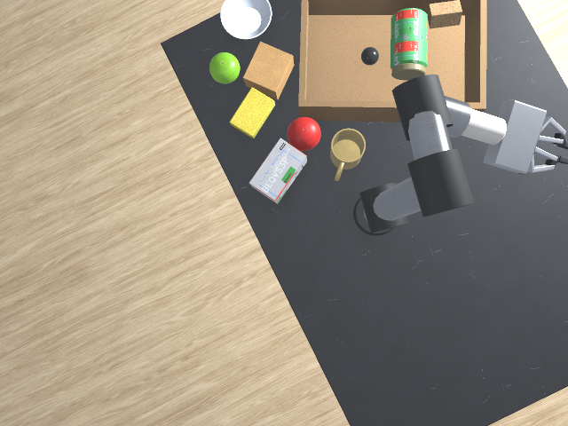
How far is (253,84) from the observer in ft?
3.956

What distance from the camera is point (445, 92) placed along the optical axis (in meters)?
1.220

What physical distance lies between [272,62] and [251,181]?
0.879 ft

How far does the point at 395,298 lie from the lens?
3.921 feet

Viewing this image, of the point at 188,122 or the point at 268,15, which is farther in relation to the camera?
the point at 188,122

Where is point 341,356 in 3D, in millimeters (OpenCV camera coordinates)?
(126, 315, 1193)

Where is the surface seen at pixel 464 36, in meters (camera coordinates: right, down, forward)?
(0.409, -0.399, 1.227)

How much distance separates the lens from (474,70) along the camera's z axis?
3.753 ft

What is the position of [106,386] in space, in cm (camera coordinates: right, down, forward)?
(-64.1, 62.8, 196.1)

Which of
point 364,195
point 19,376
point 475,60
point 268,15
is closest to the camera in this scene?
point 364,195

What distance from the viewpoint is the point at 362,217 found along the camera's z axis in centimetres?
117.8

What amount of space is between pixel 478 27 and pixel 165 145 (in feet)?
4.060

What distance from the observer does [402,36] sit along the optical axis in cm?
116.1

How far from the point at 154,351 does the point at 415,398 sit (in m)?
1.092

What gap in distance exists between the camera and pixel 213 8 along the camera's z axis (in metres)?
2.045

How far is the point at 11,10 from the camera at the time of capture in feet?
6.864

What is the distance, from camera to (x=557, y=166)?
119.6cm

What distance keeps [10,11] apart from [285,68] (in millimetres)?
1470

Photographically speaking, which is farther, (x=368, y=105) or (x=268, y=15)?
(x=268, y=15)

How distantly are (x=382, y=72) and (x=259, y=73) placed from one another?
11.04 inches

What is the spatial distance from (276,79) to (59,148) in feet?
3.907

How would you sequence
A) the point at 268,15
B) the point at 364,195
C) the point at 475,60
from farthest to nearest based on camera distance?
the point at 268,15 → the point at 475,60 → the point at 364,195
